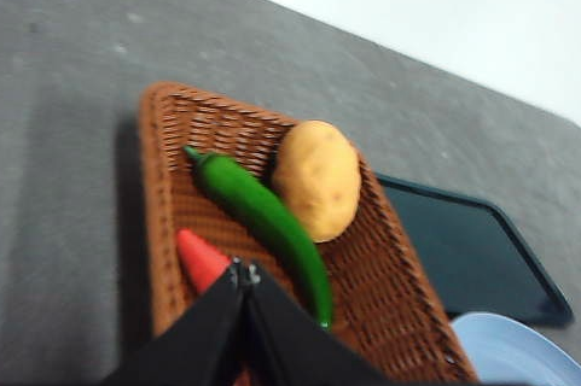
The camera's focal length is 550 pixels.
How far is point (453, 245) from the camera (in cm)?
53.8
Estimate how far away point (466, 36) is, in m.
0.938
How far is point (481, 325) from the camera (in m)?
0.433
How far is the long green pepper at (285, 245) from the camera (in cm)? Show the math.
Physical size ≈ 13.7 cm
Endpoints: (203, 153), (331, 297)
Size in pixels = sqrt((331 - 203)^2 + (297 - 153)^2) = 193 px
Distance from the camera = focal length * physical size / size in pixels = 550 * 13.7 / 193 = 39.0 cm
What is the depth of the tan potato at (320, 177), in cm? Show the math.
Physical size ≈ 8.1 cm
Endpoints: (287, 133), (353, 219)
Size in pixels = sqrt((353 - 287)^2 + (219 - 133)^2) = 108 px
Distance from the camera = focal length * physical size / size in pixels = 550 * 8.1 / 108 = 41.2 cm
